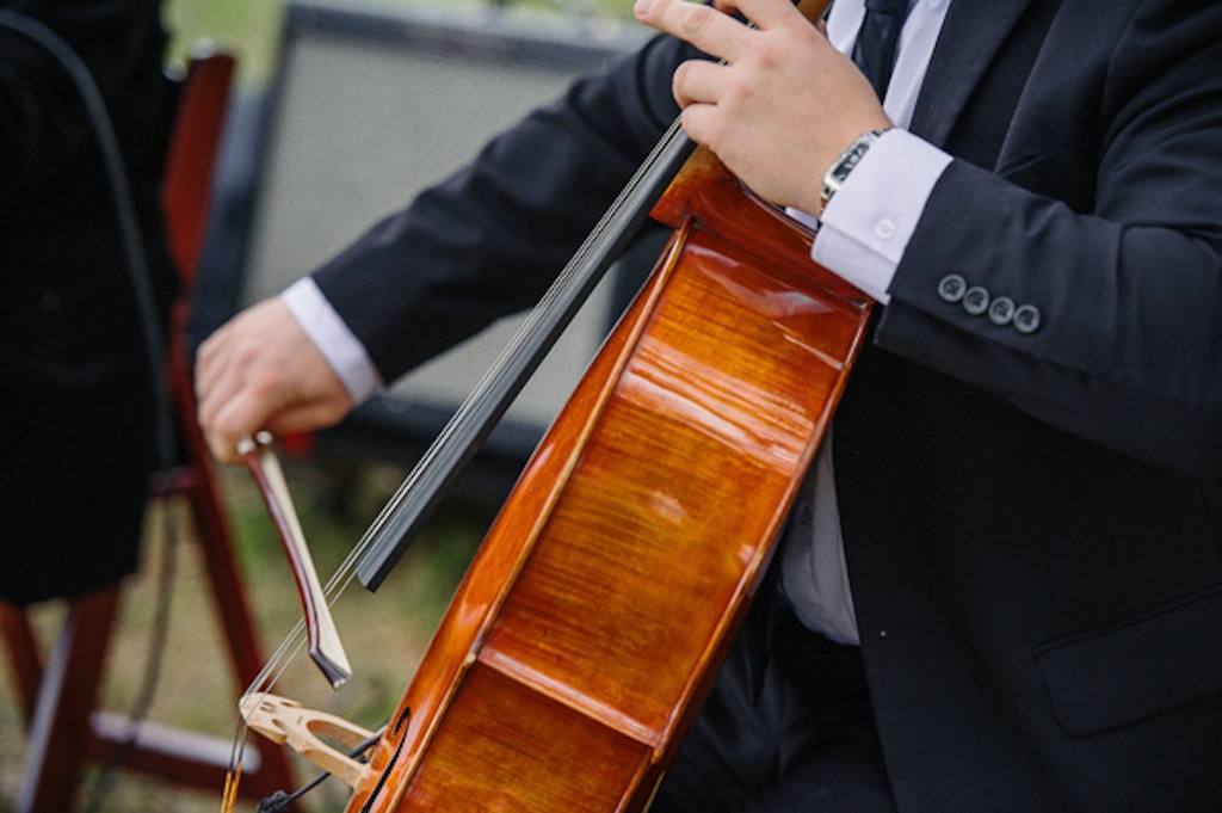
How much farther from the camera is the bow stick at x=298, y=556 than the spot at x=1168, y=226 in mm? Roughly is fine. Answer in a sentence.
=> The bow stick at x=298, y=556 is farther by 223 millimeters.
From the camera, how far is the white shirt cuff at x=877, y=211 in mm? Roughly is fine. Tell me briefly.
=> 1117 millimeters from the camera.
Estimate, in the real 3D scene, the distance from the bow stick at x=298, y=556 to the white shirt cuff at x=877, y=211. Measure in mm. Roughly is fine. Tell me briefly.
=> Somewhere around 454 millimeters.
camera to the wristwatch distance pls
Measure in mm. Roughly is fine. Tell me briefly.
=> About 1130 millimeters.
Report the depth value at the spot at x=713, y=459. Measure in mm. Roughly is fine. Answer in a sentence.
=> The camera is 1208 millimeters from the spot at x=713, y=459.
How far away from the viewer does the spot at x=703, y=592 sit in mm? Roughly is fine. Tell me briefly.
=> Estimated at 1200 millimeters.
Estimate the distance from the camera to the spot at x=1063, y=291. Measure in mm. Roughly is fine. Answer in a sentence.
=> Its depth is about 1084 millimeters.
